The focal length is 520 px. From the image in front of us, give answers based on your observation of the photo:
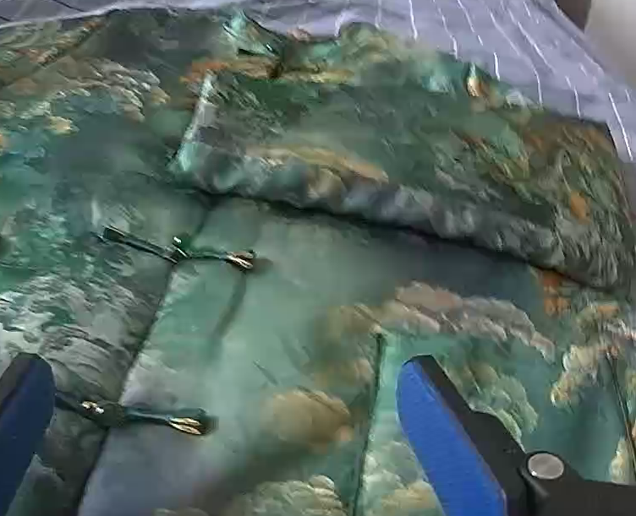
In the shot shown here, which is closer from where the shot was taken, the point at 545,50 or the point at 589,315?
the point at 589,315

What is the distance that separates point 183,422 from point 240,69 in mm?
344

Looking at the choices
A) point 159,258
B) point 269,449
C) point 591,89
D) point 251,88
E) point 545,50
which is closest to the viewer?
point 269,449

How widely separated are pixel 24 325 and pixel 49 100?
23.4 centimetres

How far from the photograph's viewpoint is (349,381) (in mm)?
213

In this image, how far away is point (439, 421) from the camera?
0.10 metres

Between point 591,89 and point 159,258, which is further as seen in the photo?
point 591,89

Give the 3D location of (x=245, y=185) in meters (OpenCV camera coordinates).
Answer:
(-0.042, -0.042, 0.298)

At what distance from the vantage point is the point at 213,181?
298 mm

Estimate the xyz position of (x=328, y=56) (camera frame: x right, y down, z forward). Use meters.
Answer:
(0.015, -0.197, 0.487)

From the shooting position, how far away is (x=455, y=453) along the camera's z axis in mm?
94

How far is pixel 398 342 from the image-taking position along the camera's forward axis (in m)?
0.23

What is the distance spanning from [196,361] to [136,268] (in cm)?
6.3

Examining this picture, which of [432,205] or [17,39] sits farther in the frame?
[17,39]

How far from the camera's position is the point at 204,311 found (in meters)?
0.23

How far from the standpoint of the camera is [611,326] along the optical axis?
0.26 metres

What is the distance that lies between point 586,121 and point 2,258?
0.46m

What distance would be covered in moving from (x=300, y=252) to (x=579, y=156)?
9.92 inches

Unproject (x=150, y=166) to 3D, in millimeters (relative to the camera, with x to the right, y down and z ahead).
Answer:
(-104, -57, 309)

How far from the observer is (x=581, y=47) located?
73.9 cm

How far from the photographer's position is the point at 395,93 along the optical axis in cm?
40.5

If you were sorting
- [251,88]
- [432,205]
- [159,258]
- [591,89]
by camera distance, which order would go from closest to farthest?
[159,258] → [432,205] → [251,88] → [591,89]

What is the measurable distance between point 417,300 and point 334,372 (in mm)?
64
